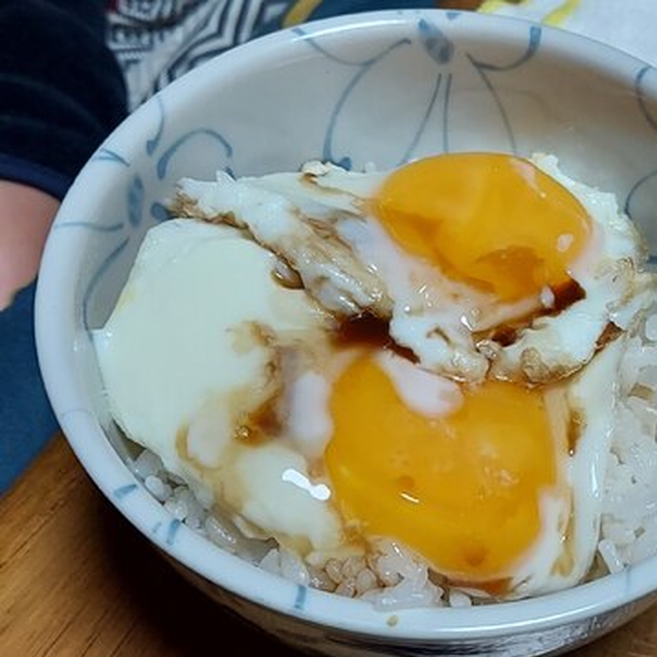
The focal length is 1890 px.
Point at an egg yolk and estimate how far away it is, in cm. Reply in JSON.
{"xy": [443, 472], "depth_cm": 30.7}
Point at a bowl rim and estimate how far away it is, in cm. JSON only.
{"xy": [481, 615], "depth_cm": 28.1}
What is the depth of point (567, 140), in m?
0.374
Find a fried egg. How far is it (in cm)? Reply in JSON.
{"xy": [404, 391], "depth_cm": 31.4}
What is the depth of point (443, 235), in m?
0.338
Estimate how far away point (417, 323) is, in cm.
32.5
